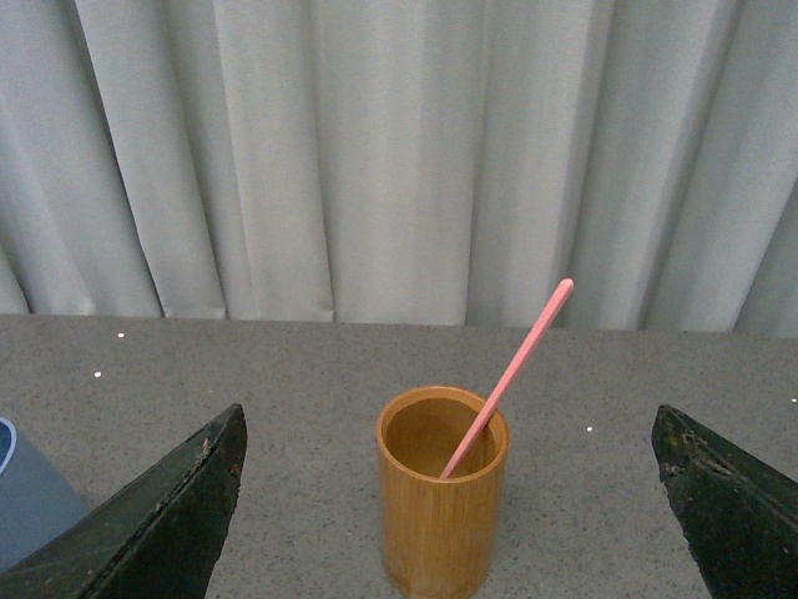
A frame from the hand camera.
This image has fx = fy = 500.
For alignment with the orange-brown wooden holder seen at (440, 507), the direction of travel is right.
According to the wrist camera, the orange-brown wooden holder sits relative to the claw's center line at 17.3 cm down.
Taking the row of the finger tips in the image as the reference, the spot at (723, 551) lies below it.
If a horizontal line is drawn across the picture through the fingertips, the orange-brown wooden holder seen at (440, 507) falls below it.
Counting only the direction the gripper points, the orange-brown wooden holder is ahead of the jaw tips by 11.2 cm.
